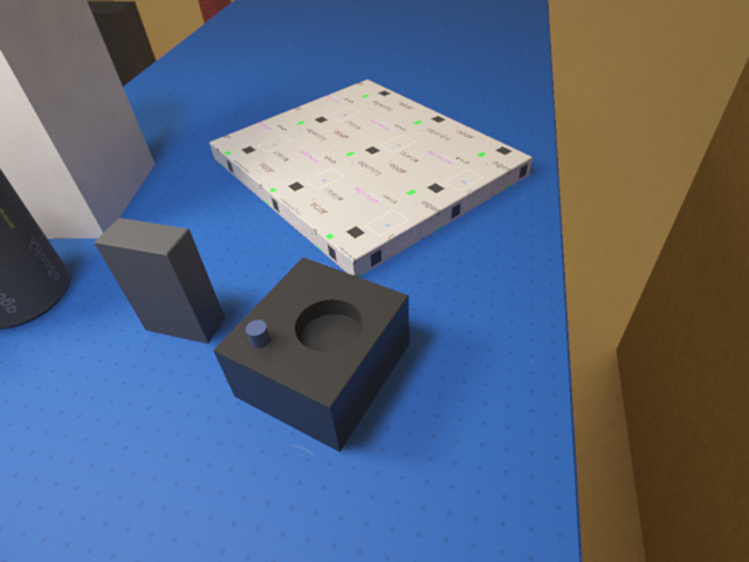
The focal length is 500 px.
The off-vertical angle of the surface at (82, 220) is 0 deg.
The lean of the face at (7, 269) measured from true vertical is 0 deg.
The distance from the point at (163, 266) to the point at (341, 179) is 8 in.
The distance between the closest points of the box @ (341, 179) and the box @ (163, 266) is 4 in.
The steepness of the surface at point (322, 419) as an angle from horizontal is 90 deg.
